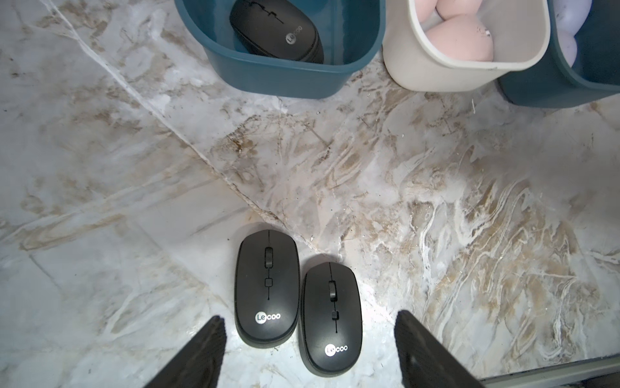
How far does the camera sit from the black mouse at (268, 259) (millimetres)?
188 mm
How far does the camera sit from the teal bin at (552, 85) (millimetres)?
233 mm
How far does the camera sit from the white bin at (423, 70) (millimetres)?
211 mm
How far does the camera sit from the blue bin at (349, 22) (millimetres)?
228 mm
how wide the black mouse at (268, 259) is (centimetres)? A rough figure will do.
5 cm
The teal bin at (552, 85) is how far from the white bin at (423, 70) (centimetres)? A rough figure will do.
15 cm
